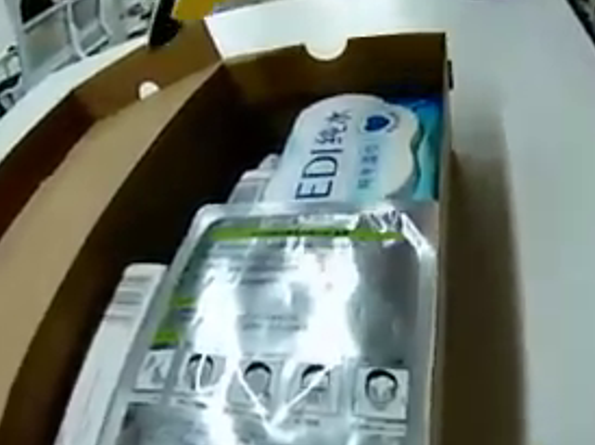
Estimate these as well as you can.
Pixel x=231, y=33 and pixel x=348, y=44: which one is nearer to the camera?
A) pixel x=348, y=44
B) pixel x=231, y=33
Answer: A
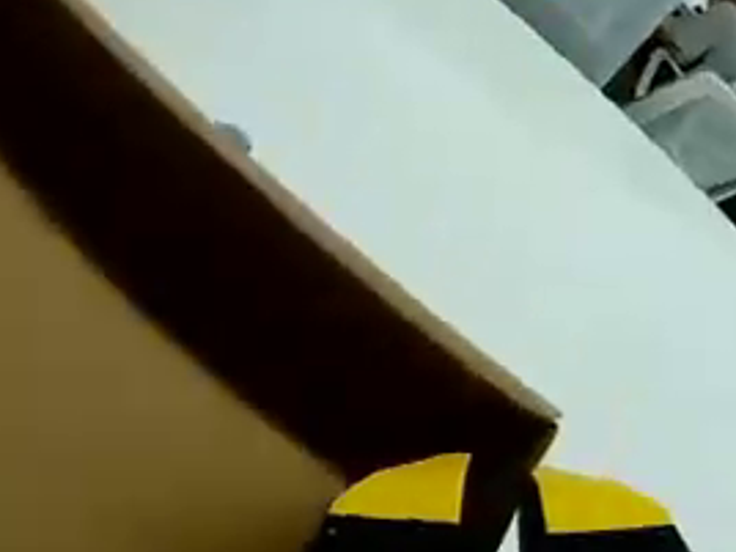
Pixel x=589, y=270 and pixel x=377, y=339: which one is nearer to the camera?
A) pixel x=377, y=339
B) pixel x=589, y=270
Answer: A
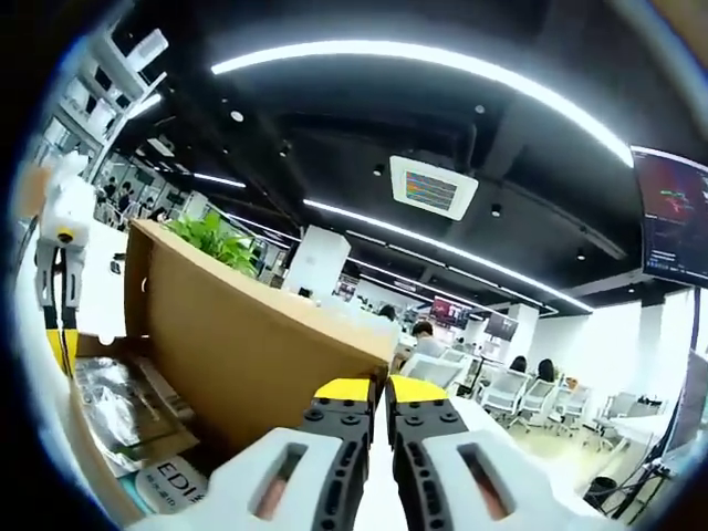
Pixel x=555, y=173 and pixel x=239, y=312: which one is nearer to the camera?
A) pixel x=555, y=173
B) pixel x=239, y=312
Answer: B
